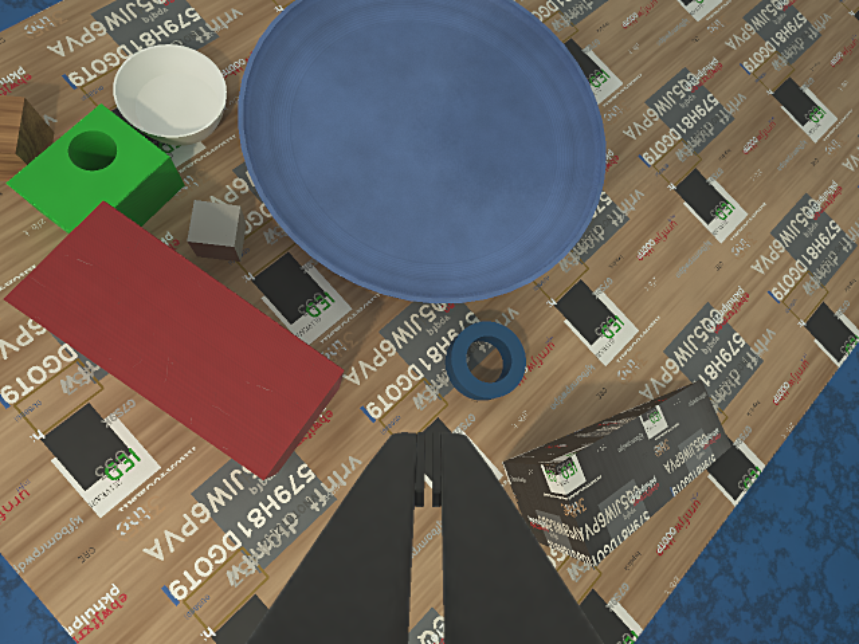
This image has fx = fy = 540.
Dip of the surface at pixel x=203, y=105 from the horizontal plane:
0°
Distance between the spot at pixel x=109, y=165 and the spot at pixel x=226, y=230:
7.6 centimetres
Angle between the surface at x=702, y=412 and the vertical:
63°
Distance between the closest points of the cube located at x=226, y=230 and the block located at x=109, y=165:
2.5 centimetres
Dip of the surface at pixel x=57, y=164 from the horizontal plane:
0°
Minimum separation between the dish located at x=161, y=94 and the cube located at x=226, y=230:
4.8 centimetres
